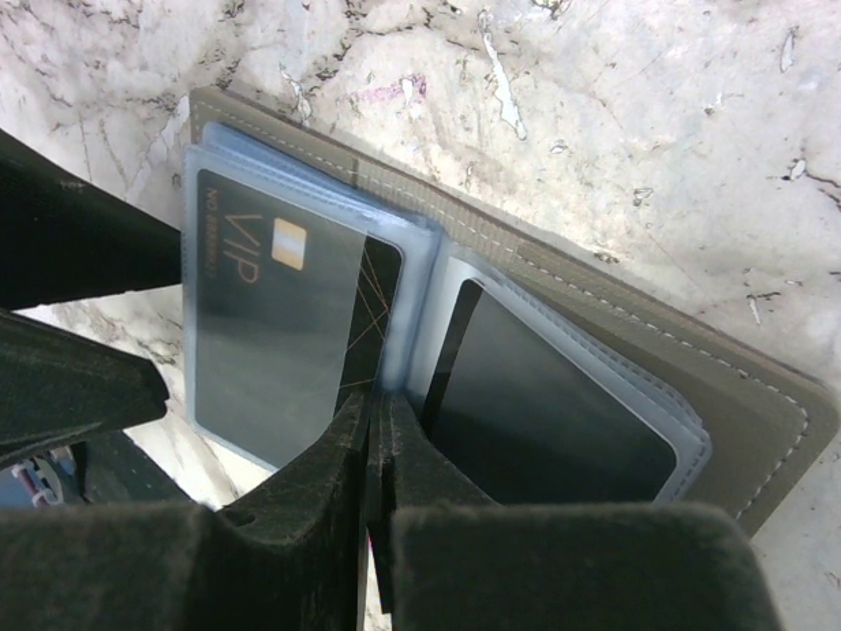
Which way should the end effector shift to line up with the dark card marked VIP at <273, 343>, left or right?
For the dark card marked VIP at <273, 343>, it's left.
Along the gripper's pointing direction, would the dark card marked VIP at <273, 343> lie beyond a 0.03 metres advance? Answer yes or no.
No.
